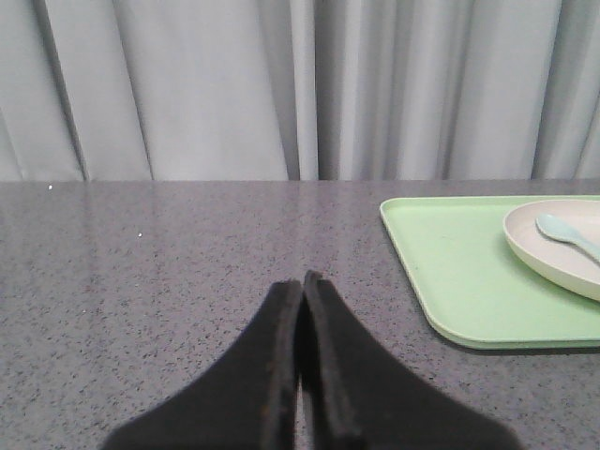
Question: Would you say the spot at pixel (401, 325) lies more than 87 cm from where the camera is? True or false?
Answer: false

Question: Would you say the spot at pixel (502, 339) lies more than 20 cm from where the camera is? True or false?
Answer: true

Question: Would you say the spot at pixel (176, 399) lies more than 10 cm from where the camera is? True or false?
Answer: false

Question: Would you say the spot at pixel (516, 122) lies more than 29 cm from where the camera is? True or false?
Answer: true

